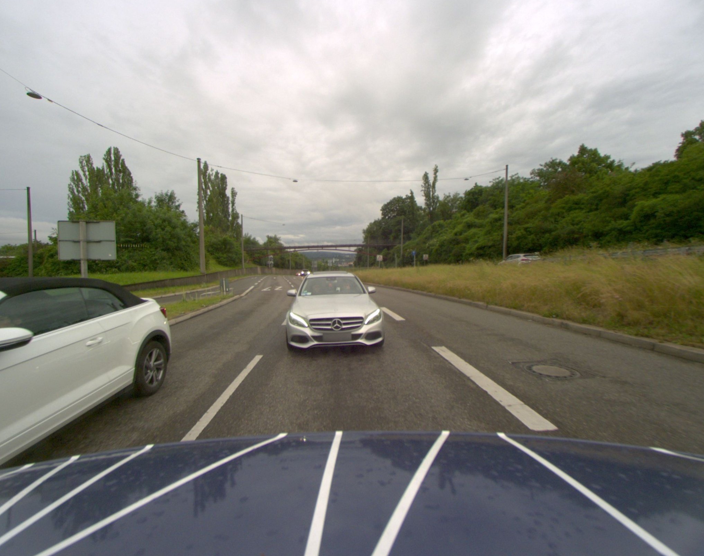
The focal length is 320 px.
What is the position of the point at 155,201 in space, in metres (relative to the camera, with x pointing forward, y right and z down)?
(34.68, -22.29, -8.64)

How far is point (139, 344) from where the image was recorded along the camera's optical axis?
365 cm

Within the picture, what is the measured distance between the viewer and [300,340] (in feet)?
17.3

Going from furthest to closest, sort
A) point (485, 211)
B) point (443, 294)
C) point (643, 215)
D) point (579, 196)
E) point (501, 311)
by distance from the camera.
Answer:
point (485, 211) > point (579, 196) > point (643, 215) > point (443, 294) > point (501, 311)

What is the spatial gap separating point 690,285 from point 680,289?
0.27 m

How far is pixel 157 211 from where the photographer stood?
32.2 m

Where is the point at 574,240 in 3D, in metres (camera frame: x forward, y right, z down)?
(29.15, 19.87, -3.41)

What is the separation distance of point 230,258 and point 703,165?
2111 inches

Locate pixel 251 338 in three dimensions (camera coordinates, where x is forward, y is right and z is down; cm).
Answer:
(768, -251, 148)

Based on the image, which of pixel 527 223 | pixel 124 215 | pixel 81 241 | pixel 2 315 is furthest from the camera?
pixel 527 223

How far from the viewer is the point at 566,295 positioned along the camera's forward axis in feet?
29.6

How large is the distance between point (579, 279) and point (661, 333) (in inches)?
117

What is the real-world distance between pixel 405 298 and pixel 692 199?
2163 centimetres

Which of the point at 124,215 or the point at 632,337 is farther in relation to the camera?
the point at 124,215

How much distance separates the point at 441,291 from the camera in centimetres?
1526

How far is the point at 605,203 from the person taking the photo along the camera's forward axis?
96.2 ft

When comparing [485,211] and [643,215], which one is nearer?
[643,215]

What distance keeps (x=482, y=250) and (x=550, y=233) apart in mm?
10429

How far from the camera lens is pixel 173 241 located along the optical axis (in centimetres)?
3108

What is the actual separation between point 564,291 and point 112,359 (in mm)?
9939

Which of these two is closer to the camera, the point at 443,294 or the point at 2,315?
the point at 2,315

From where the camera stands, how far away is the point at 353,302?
21.4 feet

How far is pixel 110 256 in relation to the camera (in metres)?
11.8
